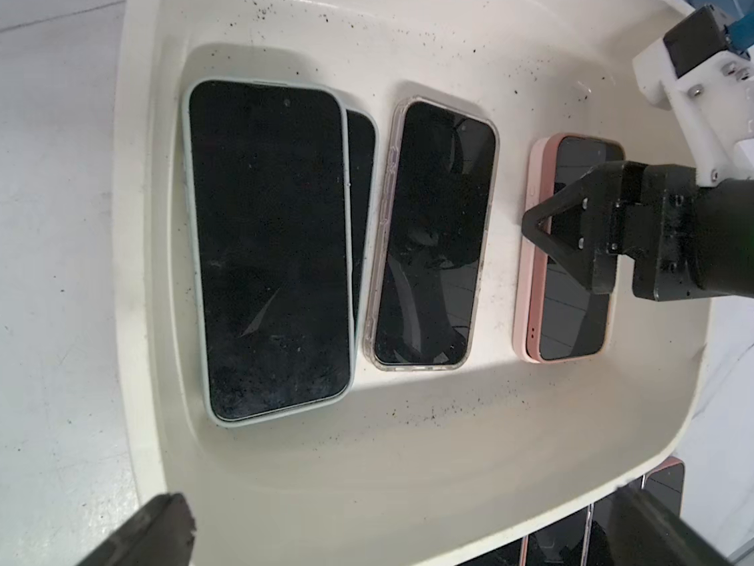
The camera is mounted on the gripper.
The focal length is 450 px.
**Is the phone at <434, 214> within 5 cm of the gripper's line of approach? Return JSON.**
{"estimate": true}

**how much further forward from the gripper tips to the phone at <434, 214>
Answer in centimeters. Return JSON.**
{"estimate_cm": 18.9}

